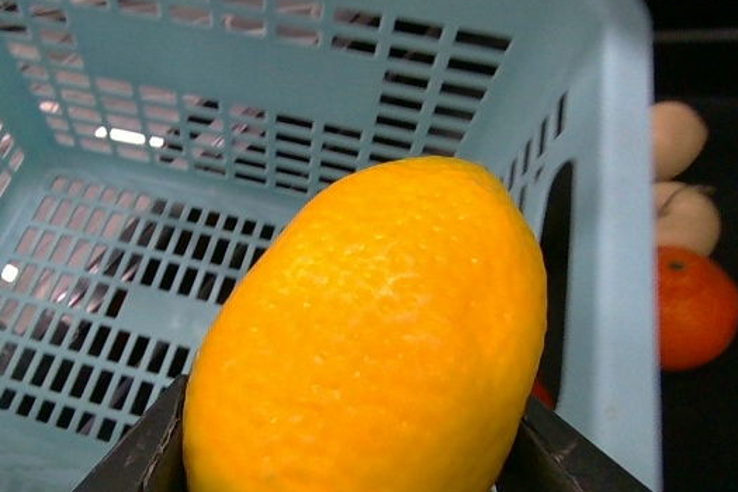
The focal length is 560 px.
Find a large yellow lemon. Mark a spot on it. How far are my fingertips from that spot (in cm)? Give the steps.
Where the fingertips would meet: pixel (336, 396), depth: about 10.0 cm
Large yellow lemon: pixel (370, 370), depth: about 6.9 cm
Forward = object depth - fingertip depth = 6.9 - 10.0 = -3.1 cm
Right of the fingertips: about 0.2 cm
Down from the fingertips: about -1.0 cm
Total distance = sqrt(forward^2 + right^2 + down^2) = sqrt((-3.1)^2 + 0.2^2 + (-1.0)^2) = 3.3 cm
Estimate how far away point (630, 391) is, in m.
0.164
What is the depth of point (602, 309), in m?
0.176
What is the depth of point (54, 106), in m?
0.389
